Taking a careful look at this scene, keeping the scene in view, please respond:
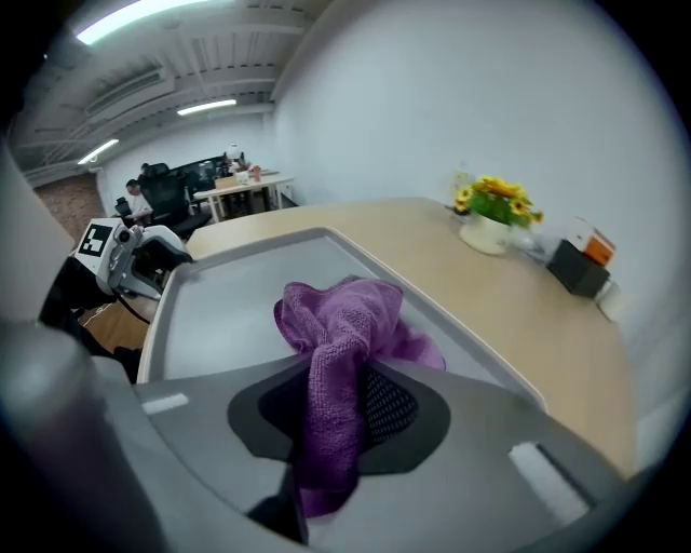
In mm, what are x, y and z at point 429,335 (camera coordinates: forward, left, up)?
(136, -78, -57)

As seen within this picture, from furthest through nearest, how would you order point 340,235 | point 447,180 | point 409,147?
point 409,147
point 447,180
point 340,235

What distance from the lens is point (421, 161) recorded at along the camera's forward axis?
71.2 cm

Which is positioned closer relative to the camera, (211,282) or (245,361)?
(245,361)

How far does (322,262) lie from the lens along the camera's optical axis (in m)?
0.225

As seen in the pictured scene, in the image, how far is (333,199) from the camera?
1.674 m

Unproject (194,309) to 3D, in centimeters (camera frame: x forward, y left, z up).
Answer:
(14.6, 17.2, -4.2)

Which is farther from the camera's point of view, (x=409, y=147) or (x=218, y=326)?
(x=409, y=147)

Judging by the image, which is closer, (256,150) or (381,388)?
(381,388)

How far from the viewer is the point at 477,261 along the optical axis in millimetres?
273

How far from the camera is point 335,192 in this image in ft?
5.246

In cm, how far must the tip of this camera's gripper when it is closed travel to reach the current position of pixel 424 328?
9.0

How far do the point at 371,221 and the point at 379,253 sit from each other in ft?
0.506

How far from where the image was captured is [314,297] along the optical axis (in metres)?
0.133

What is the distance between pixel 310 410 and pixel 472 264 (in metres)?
0.339

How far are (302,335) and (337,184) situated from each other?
1.686 m

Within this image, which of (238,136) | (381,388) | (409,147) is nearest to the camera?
(381,388)

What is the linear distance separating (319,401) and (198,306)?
0.177 meters

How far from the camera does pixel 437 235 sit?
1.174 feet

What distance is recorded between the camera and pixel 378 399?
76 millimetres

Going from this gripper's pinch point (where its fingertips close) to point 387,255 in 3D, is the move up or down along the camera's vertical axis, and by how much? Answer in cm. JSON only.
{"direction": "up", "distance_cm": 8.4}

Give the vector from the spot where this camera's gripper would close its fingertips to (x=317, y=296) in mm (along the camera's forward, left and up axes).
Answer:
(27, 15, 34)

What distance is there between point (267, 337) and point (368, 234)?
27.2cm

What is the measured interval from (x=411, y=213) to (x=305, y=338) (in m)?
0.511

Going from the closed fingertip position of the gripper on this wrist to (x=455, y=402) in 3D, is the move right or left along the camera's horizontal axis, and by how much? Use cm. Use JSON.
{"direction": "right", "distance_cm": 4.8}

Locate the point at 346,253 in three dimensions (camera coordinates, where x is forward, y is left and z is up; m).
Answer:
(0.245, -0.002, 0.031)

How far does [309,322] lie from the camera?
0.381 ft
